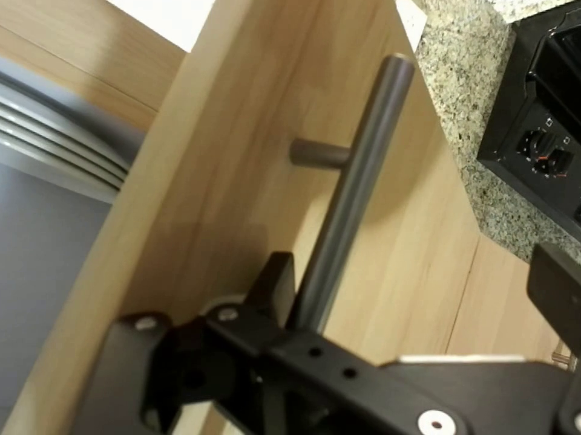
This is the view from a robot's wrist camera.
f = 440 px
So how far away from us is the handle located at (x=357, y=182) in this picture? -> That's 13.4 cm.
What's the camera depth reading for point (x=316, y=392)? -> It's roughly 8.5 cm from the lens.
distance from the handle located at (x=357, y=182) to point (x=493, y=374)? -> About 6.6 cm, straight-line.
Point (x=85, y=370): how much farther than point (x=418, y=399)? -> About 3.6 cm.
